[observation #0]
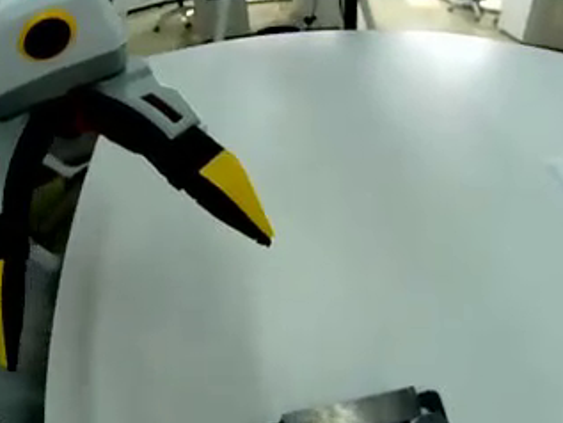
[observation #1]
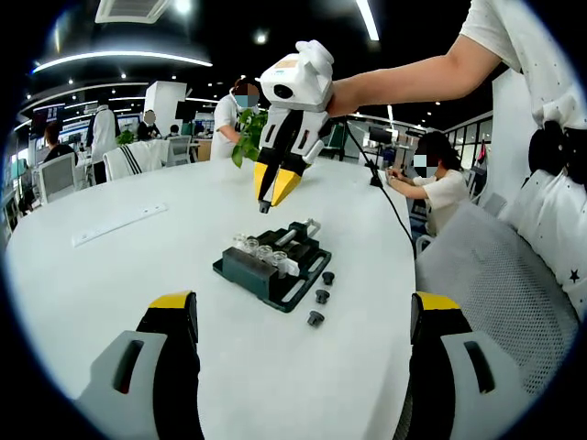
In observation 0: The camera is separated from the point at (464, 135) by 44.3 cm.
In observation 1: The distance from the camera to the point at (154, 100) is 349.2 cm.
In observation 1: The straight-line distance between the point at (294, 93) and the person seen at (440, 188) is 92.6 cm.
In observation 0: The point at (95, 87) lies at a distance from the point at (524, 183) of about 43.4 cm.
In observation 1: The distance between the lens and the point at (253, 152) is 67.1 cm.
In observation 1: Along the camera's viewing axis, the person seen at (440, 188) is 79.0 cm out.
